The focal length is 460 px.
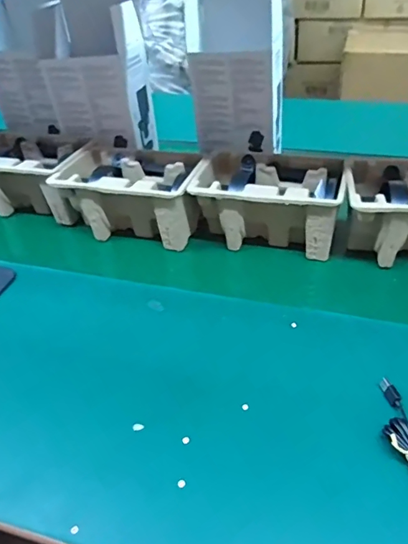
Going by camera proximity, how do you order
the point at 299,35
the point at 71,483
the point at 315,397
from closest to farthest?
the point at 71,483 < the point at 315,397 < the point at 299,35

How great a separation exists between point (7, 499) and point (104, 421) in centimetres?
11.3

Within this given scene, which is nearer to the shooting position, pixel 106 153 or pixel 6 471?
pixel 6 471

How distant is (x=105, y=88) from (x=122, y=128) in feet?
0.237

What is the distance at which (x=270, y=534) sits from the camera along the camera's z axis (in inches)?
15.23

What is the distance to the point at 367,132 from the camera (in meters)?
1.286

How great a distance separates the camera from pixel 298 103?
134.9 centimetres

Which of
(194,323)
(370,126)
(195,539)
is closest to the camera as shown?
(195,539)

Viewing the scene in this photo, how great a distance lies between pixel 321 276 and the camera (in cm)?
66.3

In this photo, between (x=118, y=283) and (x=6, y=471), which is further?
(x=118, y=283)

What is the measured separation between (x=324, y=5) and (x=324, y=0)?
19 mm

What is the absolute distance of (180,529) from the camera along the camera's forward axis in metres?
0.394

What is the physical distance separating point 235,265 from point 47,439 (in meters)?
0.364

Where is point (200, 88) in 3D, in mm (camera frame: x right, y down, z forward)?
(-3, -334, 856)

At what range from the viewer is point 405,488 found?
0.403m

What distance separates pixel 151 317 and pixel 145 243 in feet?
0.645

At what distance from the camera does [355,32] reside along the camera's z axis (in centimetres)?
181.9

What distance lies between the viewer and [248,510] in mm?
405

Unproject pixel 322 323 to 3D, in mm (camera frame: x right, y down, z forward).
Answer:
(154, 68, 576)

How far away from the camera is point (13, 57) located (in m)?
0.956

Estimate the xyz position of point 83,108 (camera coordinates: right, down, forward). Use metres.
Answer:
(-0.225, -0.307, 0.896)

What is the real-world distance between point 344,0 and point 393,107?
0.902m
